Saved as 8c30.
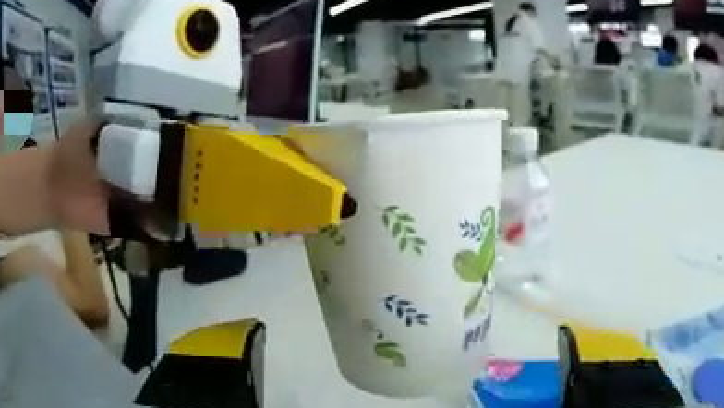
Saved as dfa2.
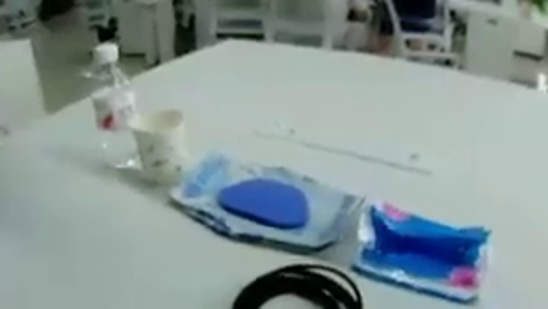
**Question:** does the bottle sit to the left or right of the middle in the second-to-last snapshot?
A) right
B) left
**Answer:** A

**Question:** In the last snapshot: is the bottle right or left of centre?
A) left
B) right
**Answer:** A

